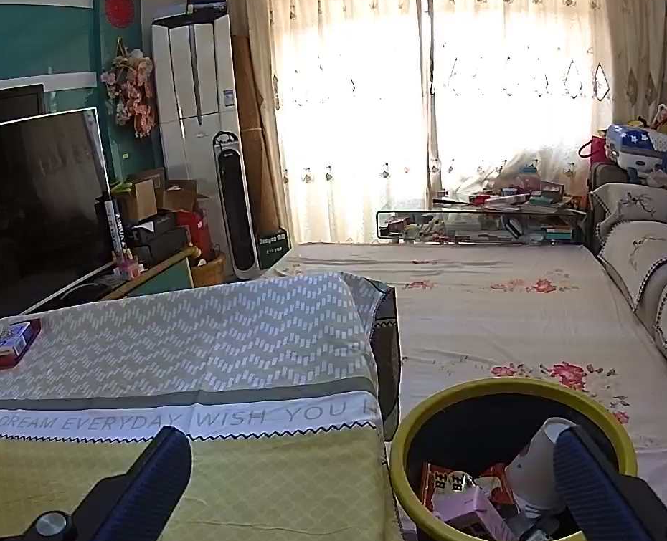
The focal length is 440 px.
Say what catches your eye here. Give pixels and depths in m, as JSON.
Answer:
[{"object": "floral mat", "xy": [505, 305], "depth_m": 1.688}]

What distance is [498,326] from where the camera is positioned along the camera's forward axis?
1.536 m

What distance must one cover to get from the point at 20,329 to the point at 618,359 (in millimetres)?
1575

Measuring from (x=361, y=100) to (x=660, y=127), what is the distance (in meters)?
1.944

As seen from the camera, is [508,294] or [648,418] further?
[508,294]

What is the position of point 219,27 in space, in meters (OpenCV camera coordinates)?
(-0.756, -1.576, 2.481)

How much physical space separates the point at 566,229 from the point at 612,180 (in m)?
0.438

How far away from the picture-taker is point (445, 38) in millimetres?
2486

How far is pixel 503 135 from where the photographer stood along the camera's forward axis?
2612 millimetres

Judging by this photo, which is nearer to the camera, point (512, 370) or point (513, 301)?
point (512, 370)

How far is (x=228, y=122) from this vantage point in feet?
8.823

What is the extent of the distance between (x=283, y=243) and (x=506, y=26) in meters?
2.107

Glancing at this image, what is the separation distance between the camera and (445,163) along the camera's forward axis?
2.790 m

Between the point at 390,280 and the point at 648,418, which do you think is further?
the point at 390,280

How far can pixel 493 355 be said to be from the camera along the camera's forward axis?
135.2cm

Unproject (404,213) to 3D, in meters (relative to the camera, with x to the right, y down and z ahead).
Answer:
(0.452, -0.366, 2.793)

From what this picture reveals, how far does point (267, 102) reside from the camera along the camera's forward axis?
2965 mm

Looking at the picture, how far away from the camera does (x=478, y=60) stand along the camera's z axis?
2479 millimetres
